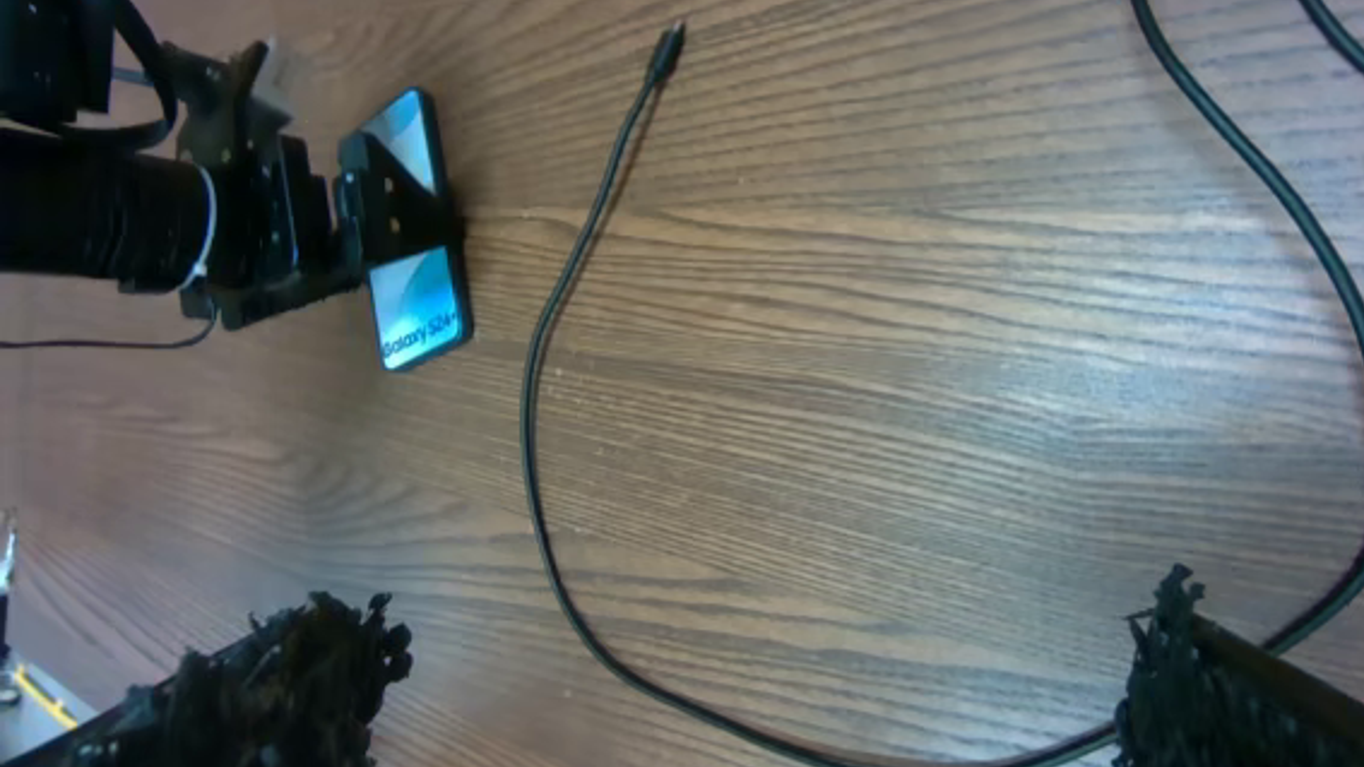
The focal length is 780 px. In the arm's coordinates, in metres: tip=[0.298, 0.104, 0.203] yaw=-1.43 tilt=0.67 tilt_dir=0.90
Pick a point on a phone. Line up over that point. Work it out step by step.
Phone: at (419, 289)
Going straight down, the gripper lands at: (1049, 473)
Offset right in the picture: about -0.338 m
Offset up in the picture: about 0.084 m
Picture right, in the arm's axes = (cos(yaw), sin(yaw)) = (cos(-1.43), sin(-1.43)) = (0.140, -0.990)
Picture up, in the arm's axes = (-sin(yaw), cos(yaw)) = (0.990, 0.140)
Move = offset right * picture right + offset up * picture up = -0.338 * (0.140, -0.990) + 0.084 * (0.990, 0.140) = (0.036, 0.346) m
Target = tip + move = (0.298, 0.104) + (0.036, 0.346) = (0.334, 0.450) m
Distance to move = sqrt(0.036^2 + 0.346^2) = 0.348 m
Lined up before the move (within 0.02 m)? 0.348 >= 0.02, so no
